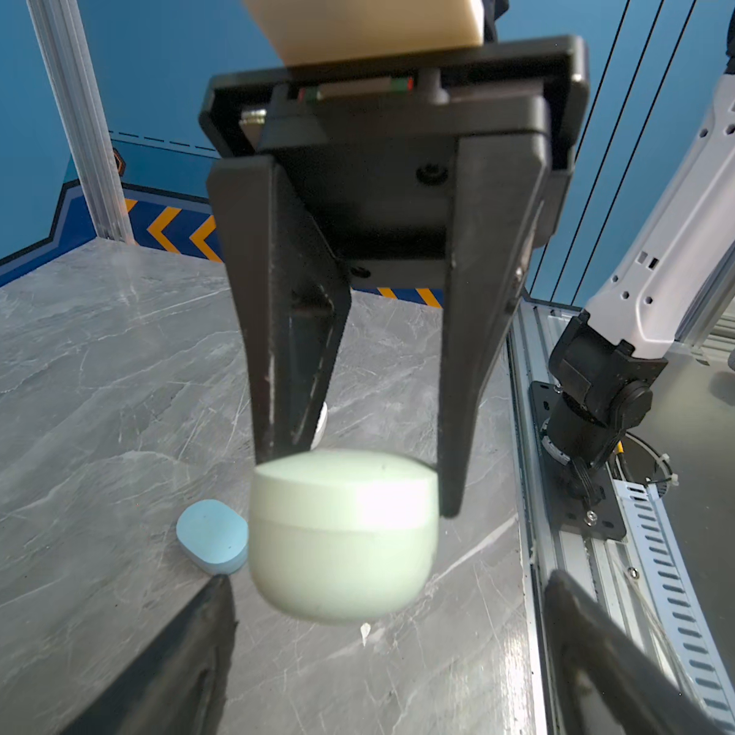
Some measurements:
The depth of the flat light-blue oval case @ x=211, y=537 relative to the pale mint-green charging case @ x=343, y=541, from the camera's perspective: farther.
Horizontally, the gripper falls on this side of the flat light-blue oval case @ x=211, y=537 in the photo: right
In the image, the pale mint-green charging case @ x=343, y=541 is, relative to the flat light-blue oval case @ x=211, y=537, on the right.
